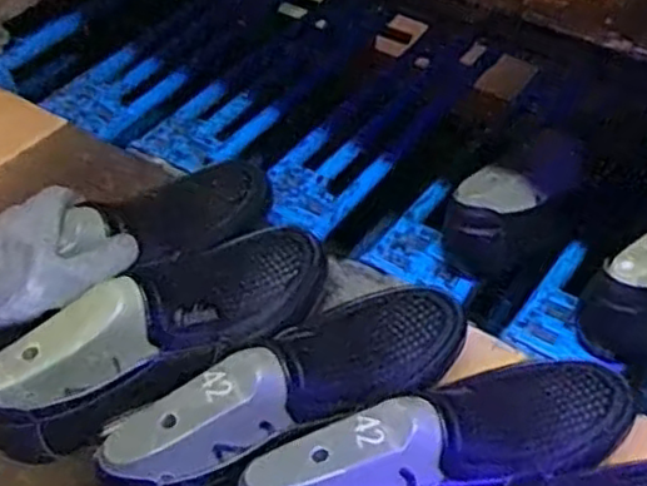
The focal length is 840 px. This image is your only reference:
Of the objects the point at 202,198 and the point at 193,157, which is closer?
the point at 202,198

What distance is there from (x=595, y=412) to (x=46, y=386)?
0.350 m

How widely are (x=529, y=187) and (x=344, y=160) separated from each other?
0.216 meters

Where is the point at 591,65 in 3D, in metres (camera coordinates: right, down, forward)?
(0.291, -0.192, 0.923)

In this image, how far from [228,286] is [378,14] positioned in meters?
0.524

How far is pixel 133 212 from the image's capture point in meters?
0.617

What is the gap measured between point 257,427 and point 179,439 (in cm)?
4.9

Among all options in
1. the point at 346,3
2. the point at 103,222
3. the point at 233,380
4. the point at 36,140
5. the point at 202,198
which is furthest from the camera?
the point at 346,3

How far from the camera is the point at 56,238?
1.886ft

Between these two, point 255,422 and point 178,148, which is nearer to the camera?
point 255,422

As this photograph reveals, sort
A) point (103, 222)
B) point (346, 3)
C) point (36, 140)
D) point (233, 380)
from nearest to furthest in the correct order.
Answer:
point (233, 380), point (103, 222), point (36, 140), point (346, 3)

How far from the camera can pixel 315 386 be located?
20.36 inches

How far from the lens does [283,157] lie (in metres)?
0.824

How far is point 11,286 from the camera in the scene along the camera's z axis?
0.528m

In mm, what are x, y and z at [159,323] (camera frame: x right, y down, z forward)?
(-109, 54, 554)

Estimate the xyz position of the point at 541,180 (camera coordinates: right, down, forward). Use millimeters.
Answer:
(177, -50, 683)

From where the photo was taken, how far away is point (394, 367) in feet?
1.801

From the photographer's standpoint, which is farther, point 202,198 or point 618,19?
point 618,19

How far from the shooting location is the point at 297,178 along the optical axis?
80.7cm

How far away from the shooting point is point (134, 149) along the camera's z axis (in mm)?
829

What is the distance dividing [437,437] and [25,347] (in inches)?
10.42

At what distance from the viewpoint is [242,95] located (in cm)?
89.3
